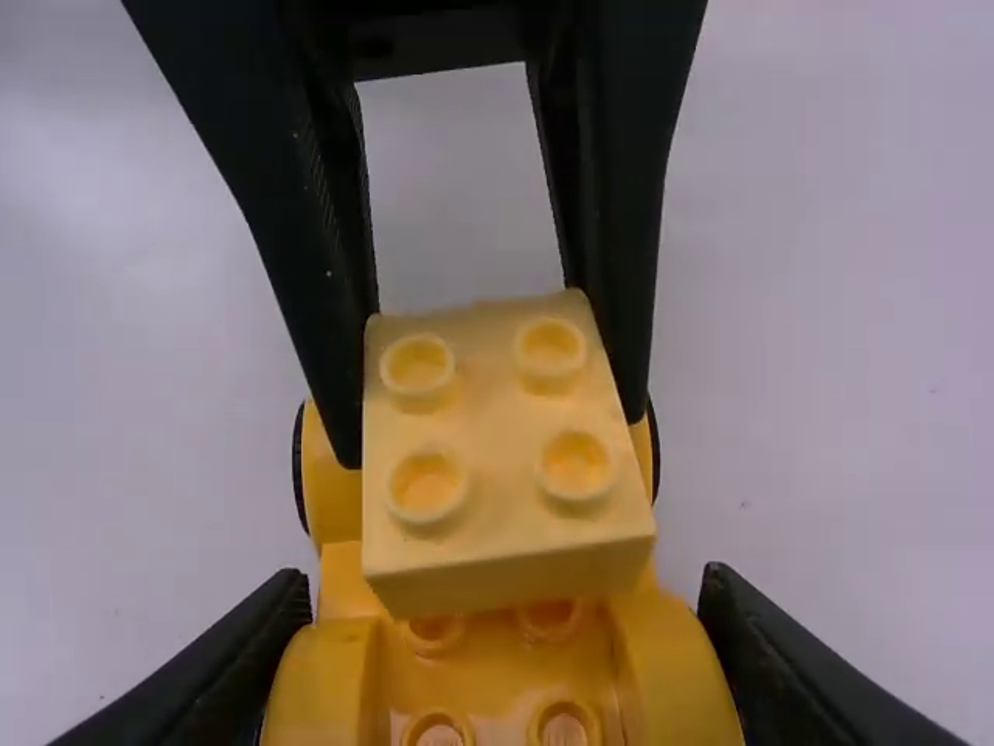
wrist cam says up or down from the gripper axis for the yellow block at (505, 488)? -> up
